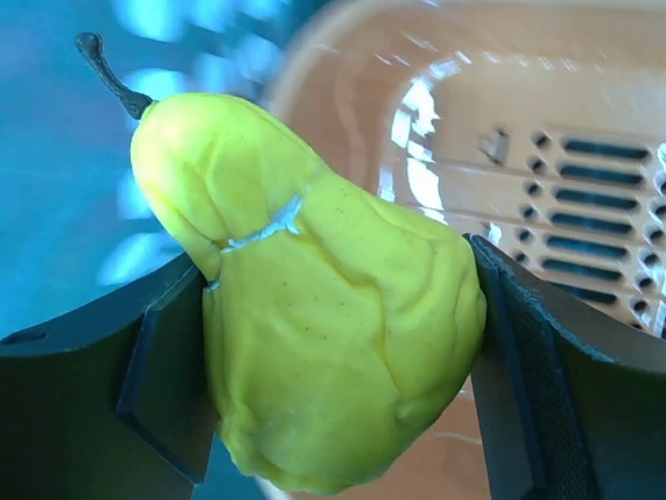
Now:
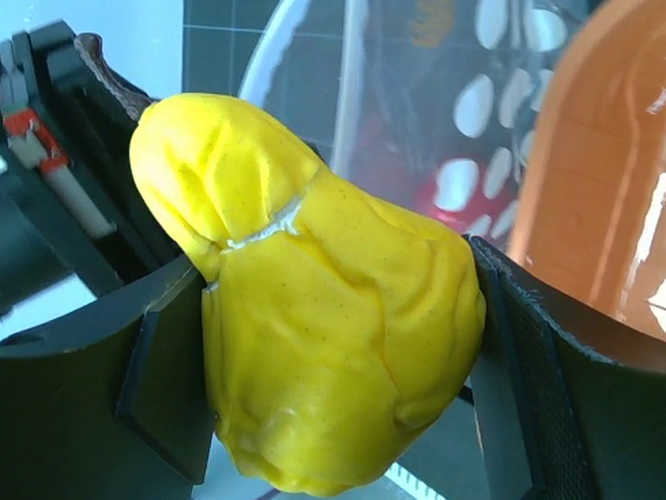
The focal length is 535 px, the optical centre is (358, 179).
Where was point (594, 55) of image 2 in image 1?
[307, 80]
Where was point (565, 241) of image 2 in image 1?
hidden
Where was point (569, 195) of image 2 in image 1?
hidden
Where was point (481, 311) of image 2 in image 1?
on the gripper
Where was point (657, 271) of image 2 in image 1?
hidden
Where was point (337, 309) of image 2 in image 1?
moved
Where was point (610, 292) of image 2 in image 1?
hidden
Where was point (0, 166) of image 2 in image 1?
out of view
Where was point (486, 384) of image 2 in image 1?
on the gripper
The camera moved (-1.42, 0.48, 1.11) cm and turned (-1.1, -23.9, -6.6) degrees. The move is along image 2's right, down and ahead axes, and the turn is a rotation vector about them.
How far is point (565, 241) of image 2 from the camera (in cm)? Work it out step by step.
Same point in image 1: hidden, so can't triangulate
Depth ≈ 26.7 cm
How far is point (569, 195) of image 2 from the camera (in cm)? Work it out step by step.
Same point in image 1: hidden, so can't triangulate
Depth ≈ 25.6 cm
